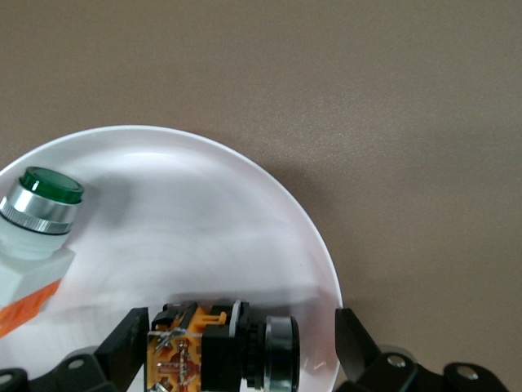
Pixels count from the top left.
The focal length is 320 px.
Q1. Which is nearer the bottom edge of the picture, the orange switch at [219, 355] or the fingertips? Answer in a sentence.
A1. The orange switch at [219, 355] is closer to the bottom edge than the fingertips.

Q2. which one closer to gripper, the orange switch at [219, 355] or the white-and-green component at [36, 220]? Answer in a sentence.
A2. The orange switch is closer.

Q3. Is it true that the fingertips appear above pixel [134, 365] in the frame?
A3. Yes.

